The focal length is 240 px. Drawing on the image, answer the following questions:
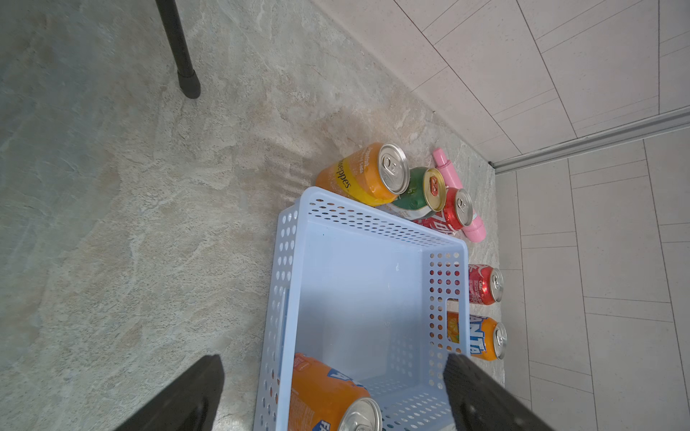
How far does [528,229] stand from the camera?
2.331ft

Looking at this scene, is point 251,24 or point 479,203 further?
point 479,203

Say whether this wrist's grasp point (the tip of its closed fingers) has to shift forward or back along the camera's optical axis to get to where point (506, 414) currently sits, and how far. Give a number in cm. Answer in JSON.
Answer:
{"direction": "back", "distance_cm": 3.2}

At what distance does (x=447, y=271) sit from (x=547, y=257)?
1.507 feet

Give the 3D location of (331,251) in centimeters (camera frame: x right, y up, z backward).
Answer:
(-0.5, -3.4, -33.2)

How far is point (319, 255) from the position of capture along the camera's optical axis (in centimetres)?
31.8

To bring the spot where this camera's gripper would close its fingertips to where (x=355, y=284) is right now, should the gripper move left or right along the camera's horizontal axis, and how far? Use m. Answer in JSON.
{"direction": "right", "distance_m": 0.030}

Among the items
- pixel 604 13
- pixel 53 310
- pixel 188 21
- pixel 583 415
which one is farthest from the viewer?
pixel 583 415

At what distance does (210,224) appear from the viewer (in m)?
0.246

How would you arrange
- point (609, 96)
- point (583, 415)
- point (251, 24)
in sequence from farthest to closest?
point (583, 415) → point (609, 96) → point (251, 24)

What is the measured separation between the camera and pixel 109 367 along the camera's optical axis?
0.626 feet

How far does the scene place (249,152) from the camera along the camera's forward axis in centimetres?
27.9

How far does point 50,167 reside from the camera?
18.3 cm

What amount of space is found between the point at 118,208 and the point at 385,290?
1.129 ft

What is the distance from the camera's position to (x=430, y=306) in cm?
43.5

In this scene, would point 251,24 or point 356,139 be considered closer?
point 251,24

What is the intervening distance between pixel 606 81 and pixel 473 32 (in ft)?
0.985

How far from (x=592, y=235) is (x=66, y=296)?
3.129ft

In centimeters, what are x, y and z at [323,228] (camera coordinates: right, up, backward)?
(-1.5, -0.4, -32.6)

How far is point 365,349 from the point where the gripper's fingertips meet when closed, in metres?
0.288

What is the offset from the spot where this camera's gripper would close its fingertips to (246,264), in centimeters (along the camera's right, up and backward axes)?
(-9.7, 1.1, -16.9)

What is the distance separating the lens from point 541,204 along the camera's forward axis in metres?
0.694

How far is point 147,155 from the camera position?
0.220 meters

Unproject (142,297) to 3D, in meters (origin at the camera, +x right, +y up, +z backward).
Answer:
(-0.166, -0.057, -0.207)

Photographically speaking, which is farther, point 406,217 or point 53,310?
point 406,217

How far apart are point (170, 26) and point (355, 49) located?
1.018 feet

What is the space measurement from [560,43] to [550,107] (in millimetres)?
176
